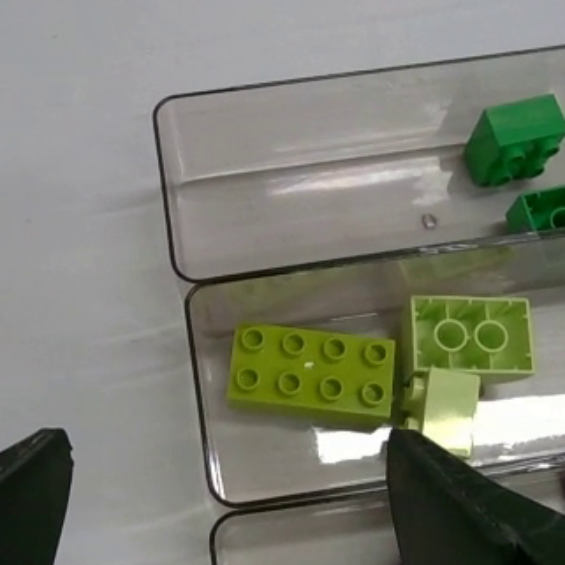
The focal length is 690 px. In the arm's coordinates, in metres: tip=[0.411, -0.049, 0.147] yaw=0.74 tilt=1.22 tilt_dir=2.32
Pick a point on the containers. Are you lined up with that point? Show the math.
Containers: pixel (388, 81)
Spot straight below the gripper: (234, 494)
Offset right in the picture ≈ 0.059 m
Offset up in the picture ≈ 0.160 m
Picture right, in the arm's axes = (cos(yaw), sin(yaw)) = (cos(0.74), sin(0.74)) = (0.738, 0.674)
Picture up, in the arm's axes = (-sin(yaw), cos(yaw)) = (-0.674, 0.738)
Move = offset right × picture right + offset up × picture up = 0.059 × (0.738, 0.674) + 0.160 × (-0.674, 0.738) = (-0.064, 0.158) m
Goal = tip + move = (0.411, -0.049) + (-0.064, 0.158) = (0.347, 0.109) m
Distance to move = √((-0.064)² + 0.158²) = 0.170 m
Lined up (within 0.02 m)? 0.170 ≥ 0.02, so no
